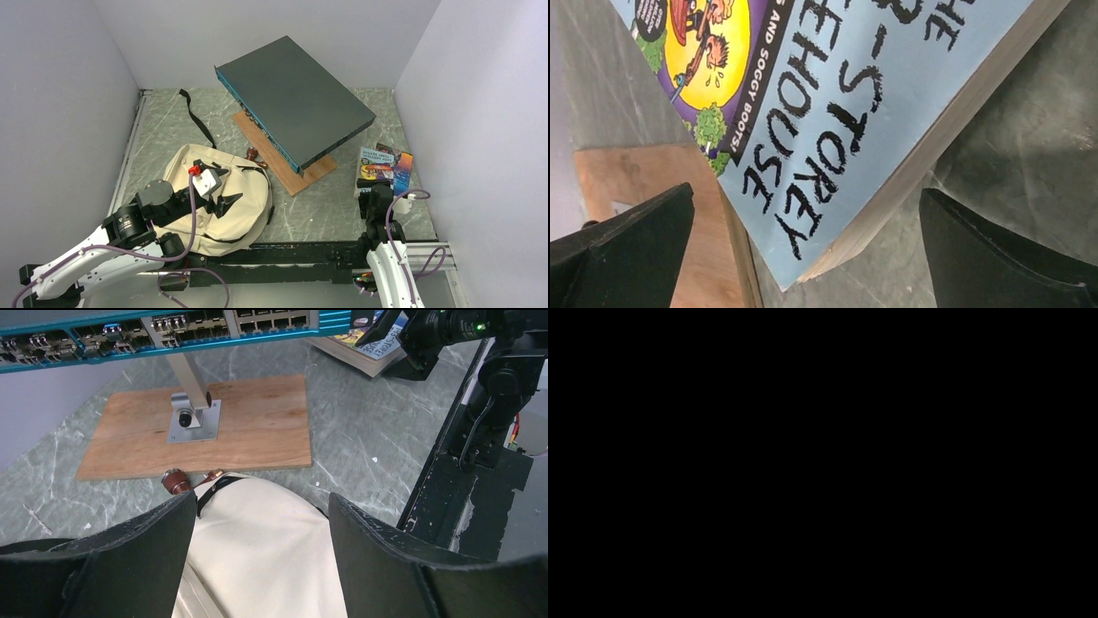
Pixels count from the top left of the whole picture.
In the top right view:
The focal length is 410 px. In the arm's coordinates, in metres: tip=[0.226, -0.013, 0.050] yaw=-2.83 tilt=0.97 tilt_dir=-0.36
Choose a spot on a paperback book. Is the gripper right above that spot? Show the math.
Paperback book: pixel (838, 58)
Where the gripper would land: (804, 193)
Error right in the image ≈ 0.022 m
Error up in the image ≈ 0.051 m
Image right, in the arm's axes = (cos(yaw), sin(yaw)) = (cos(-2.83), sin(-2.83)) = (-0.952, -0.307)
Image up, in the arm's axes = (-sin(yaw), cos(yaw)) = (0.307, -0.952)
Move = error right × image right + error up × image up = 0.022 × (-0.952, -0.307) + 0.051 × (0.307, -0.952) = (-0.005, -0.055) m
New position = tip + move = (0.226, -0.013) + (-0.005, -0.055) = (0.221, -0.068) m
Length of the move = √((-0.005)² + (-0.055)²) = 0.055 m
Lined up (within 0.02 m)? 0.055 ≥ 0.02, so no
